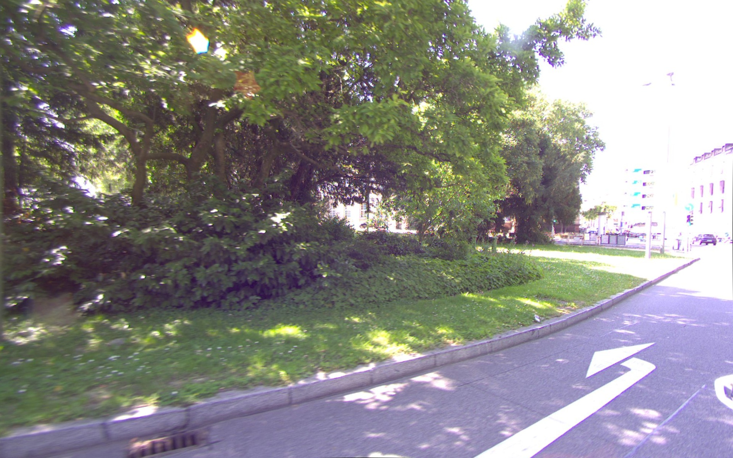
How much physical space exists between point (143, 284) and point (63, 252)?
1215 millimetres

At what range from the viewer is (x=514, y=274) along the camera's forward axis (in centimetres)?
922

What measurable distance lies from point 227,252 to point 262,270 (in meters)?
0.54

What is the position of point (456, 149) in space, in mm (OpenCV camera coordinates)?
(1203, -1092, 5199)

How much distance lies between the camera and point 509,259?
32.8 ft

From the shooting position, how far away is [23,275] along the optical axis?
17.9ft

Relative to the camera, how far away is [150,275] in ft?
17.0

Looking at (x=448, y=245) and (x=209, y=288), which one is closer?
(x=209, y=288)

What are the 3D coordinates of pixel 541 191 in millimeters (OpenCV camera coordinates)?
(12299, -2772, 26784)

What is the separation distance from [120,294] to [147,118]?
311cm

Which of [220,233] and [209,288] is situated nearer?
[209,288]

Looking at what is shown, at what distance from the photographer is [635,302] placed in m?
8.29

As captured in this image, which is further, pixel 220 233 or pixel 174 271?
pixel 220 233

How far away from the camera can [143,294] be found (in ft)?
17.0

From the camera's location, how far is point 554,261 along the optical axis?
46.3 feet

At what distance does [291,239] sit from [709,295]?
10.4 m

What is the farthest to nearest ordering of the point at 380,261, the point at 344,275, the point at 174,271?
the point at 380,261
the point at 344,275
the point at 174,271

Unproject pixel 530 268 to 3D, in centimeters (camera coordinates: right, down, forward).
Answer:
(435, 96, 1012)

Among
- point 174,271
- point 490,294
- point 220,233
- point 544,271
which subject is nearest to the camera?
point 174,271

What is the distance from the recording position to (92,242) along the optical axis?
20.8 feet

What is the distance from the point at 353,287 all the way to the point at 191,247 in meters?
2.55

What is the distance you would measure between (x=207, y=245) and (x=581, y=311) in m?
6.48

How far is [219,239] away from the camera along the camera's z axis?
5272mm
